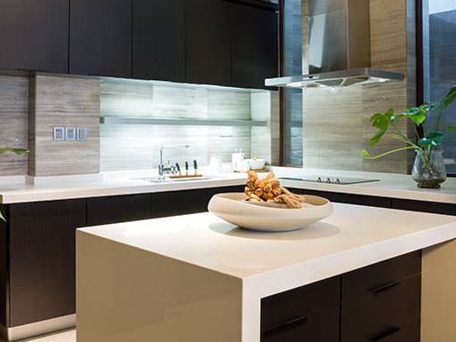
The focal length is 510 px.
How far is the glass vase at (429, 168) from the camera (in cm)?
334.8
